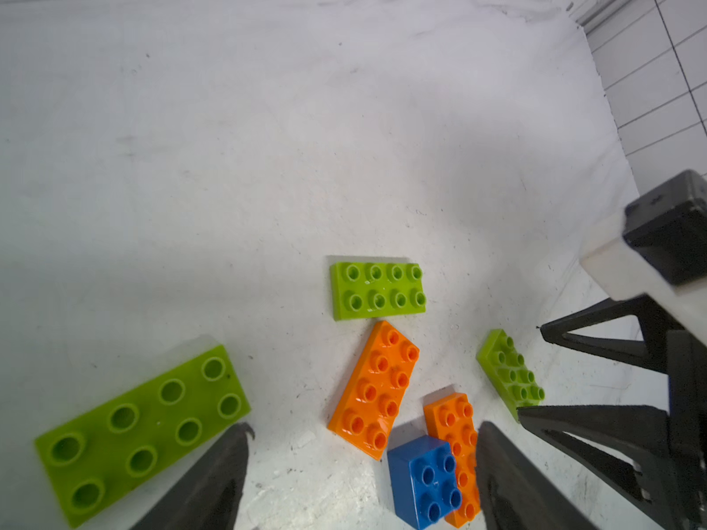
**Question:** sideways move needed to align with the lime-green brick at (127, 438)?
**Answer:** Left 7.9 cm

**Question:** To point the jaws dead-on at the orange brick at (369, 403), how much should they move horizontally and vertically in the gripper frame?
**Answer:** Right 1.3 cm, then down 4.5 cm

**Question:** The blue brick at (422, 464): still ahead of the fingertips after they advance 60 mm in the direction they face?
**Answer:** No

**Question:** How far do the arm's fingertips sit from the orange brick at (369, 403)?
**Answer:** 6.7 cm

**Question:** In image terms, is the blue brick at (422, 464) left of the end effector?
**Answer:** No

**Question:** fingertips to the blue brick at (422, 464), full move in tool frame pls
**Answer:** Right 3.9 cm, then down 6.7 cm, then forward 3.1 cm

